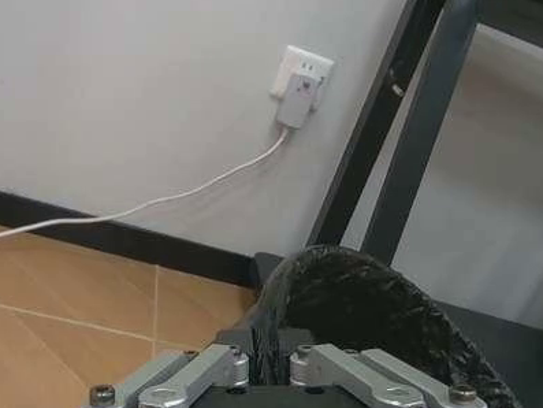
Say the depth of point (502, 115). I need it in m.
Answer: 0.987 meters
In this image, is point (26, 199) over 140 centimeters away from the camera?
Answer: no
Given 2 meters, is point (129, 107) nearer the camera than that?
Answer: yes
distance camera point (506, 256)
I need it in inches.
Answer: 43.3 inches
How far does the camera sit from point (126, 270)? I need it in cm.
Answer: 91.0 centimeters
